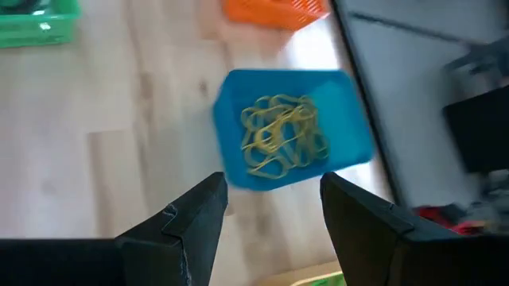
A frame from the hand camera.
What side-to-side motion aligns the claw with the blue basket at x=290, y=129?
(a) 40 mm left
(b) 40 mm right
(b)
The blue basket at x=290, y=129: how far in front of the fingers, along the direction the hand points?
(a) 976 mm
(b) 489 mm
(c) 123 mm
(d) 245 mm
(d)
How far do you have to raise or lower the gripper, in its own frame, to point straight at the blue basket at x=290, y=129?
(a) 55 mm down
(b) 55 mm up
(a)
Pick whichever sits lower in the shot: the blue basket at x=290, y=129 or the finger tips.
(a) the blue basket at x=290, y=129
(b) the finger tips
(b)
